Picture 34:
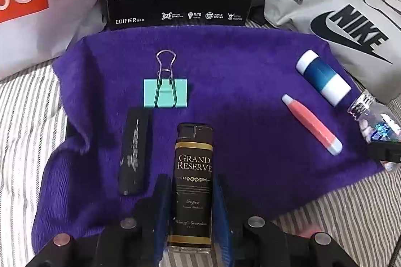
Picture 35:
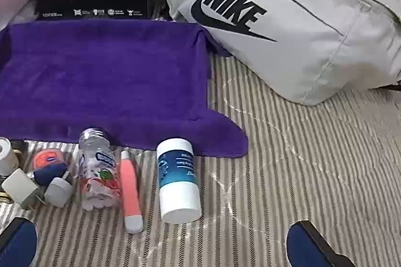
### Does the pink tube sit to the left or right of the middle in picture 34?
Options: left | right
right

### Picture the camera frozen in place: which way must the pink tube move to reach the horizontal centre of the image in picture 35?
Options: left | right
right

